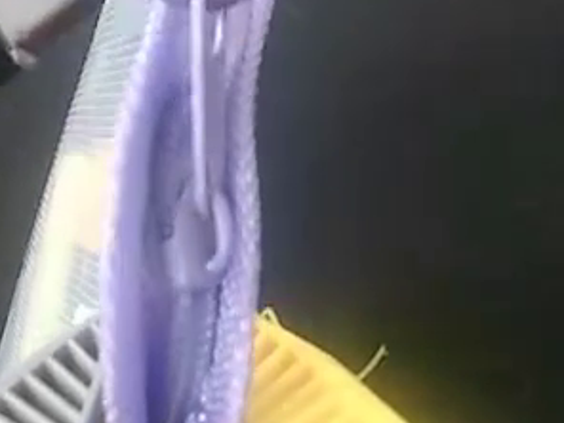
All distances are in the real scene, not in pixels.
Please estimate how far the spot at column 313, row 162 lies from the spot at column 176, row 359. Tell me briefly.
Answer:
roughly 8.8 inches
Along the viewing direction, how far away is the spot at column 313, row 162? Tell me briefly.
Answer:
Depth: 12.9 inches.
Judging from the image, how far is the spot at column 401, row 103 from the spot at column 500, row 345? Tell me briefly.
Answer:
About 4.4 inches.
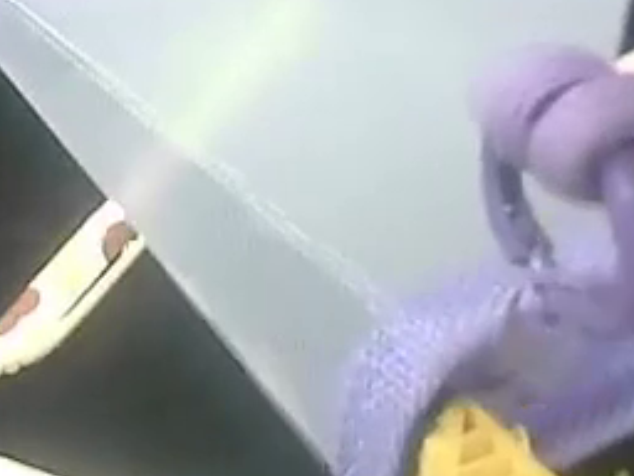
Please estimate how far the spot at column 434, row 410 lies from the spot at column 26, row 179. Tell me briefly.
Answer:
roughly 6.9 inches
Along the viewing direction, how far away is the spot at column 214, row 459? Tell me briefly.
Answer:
Depth: 9.2 inches.
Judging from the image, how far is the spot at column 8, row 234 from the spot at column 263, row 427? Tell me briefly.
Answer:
About 3.2 inches.
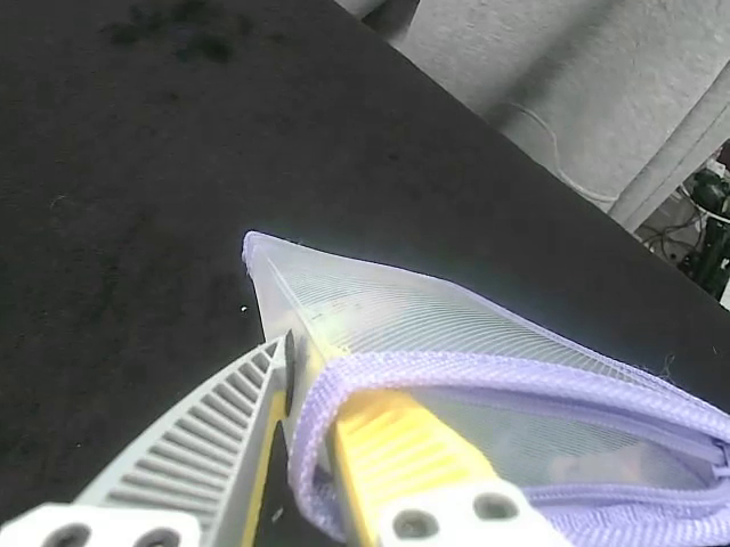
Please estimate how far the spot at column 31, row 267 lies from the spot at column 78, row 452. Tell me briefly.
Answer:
roughly 4.3 inches
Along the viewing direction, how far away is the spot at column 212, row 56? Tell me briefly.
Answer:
Depth: 15.1 inches.
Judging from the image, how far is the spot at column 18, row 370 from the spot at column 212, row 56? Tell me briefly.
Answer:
About 9.8 inches.
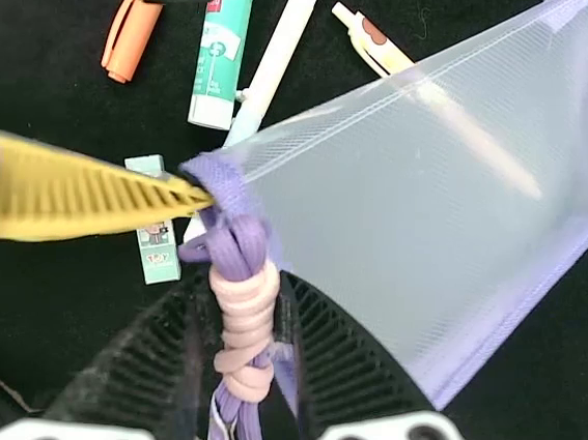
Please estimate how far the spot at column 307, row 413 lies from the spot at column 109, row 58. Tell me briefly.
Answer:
roughly 7.4 inches
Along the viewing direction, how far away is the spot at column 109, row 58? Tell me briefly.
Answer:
Depth: 8.4 inches.
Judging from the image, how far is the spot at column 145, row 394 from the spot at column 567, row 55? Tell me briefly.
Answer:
About 10.0 inches.
